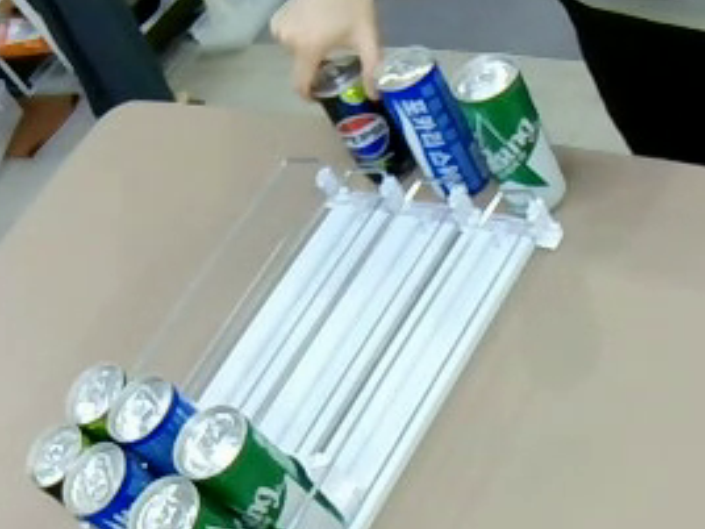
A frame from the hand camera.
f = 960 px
1. Of the green can at column 490, row 85 and the black can at column 361, row 119, how many sit further left in the photo than the black can at column 361, row 119: none or one? Return JSON.
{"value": "none"}
2. To bring the green can at column 490, row 85 into the middle of the view after focusing on the black can at column 361, row 119, should I tell the operator to pan right or left? Return JSON.
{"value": "right"}
